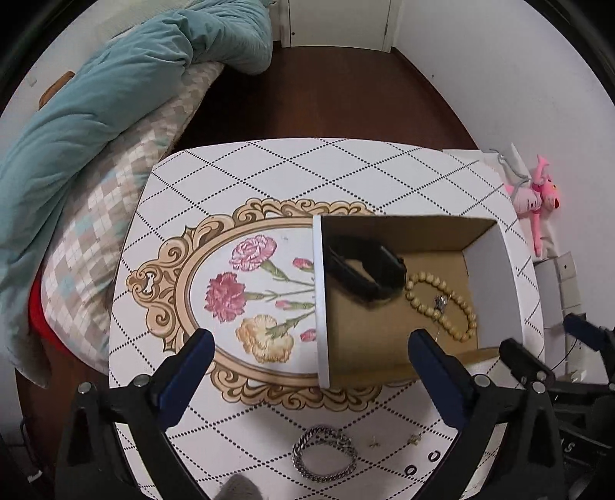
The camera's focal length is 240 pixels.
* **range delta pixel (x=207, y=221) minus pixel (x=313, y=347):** 45 mm
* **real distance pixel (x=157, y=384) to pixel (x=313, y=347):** 157 mm
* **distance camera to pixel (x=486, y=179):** 280 mm
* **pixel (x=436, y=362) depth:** 78 mm
